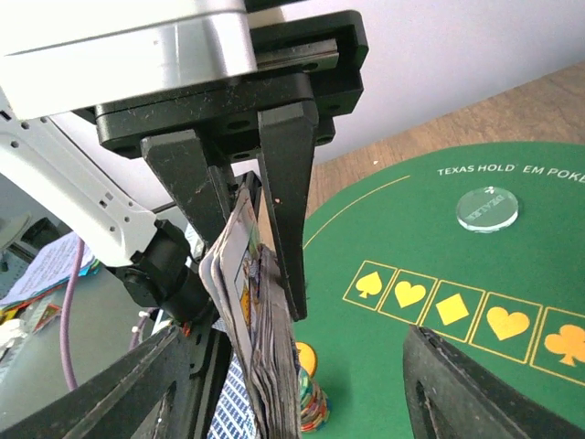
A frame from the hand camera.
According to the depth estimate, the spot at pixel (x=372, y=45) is 548 millimetres from the camera.
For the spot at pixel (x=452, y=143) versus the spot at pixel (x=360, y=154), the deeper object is the spot at pixel (x=360, y=154).
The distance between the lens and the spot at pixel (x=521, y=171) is 406 millimetres.
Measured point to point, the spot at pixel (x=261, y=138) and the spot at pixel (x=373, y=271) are 325 millimetres apart.
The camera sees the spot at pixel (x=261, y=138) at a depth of 114 millimetres.
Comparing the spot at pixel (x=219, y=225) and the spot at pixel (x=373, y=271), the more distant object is the spot at pixel (x=373, y=271).
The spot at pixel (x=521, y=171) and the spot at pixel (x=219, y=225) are 407 millimetres apart.
